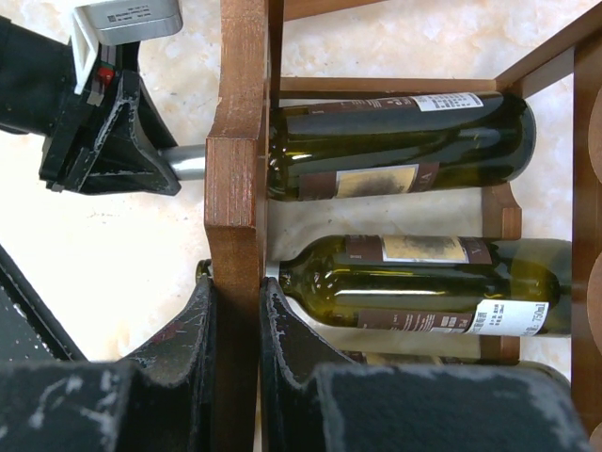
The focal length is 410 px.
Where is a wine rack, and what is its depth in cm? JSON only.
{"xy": [595, 51], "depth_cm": 22.3}
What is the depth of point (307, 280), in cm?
30.5
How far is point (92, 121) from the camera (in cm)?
23.6
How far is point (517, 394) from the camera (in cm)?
3.3
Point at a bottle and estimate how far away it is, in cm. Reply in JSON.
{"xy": [416, 143], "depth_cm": 28.8}
